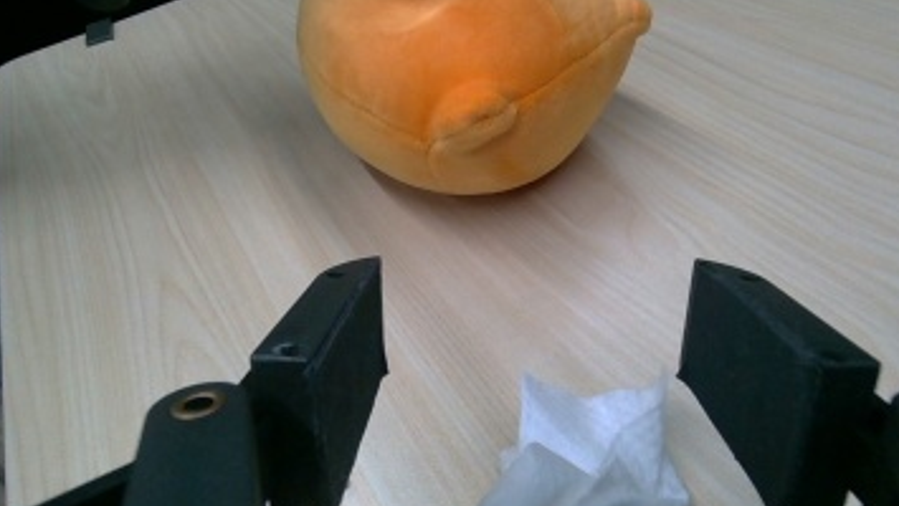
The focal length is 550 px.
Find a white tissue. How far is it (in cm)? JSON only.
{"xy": [586, 499], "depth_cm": 11.8}
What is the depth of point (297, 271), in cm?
23.8
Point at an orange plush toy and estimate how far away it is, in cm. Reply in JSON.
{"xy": [467, 46], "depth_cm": 18.7}
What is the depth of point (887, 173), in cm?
22.8
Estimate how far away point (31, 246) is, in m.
0.28
